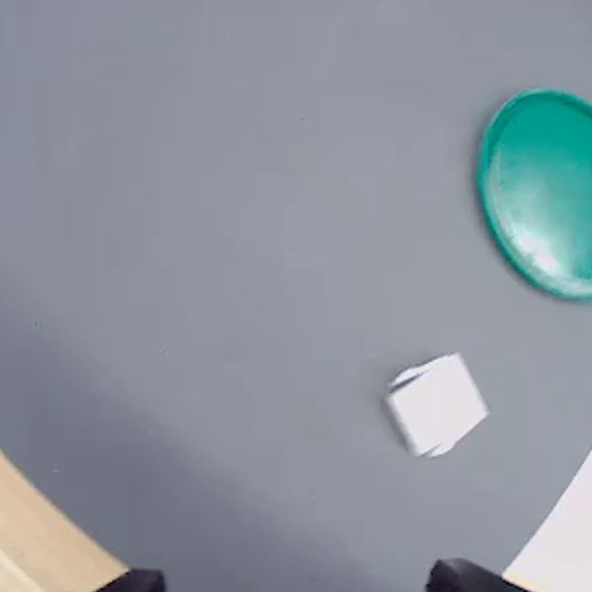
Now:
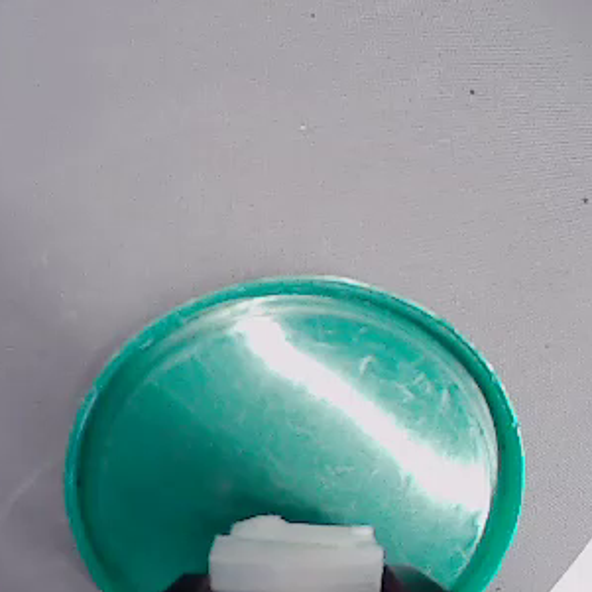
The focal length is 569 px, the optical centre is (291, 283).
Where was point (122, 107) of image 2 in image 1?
[462, 26]
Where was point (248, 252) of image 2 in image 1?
[529, 87]
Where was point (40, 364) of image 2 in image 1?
[451, 121]
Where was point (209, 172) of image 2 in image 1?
[506, 56]
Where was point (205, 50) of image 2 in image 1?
[487, 10]
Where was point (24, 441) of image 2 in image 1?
[444, 159]
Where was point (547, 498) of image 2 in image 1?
out of view
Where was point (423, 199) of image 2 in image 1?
[580, 78]
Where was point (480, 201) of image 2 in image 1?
out of view
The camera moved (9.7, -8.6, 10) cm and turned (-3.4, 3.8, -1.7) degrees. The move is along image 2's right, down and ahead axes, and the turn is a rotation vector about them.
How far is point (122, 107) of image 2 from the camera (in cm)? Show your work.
Same point in image 1: (462, 26)
Lens distortion: too large to triangulate
Depth ≈ 10.0 cm
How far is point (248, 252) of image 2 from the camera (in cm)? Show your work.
Same point in image 1: (529, 87)
Lens distortion: too large to triangulate
Depth ≈ 9.9 cm
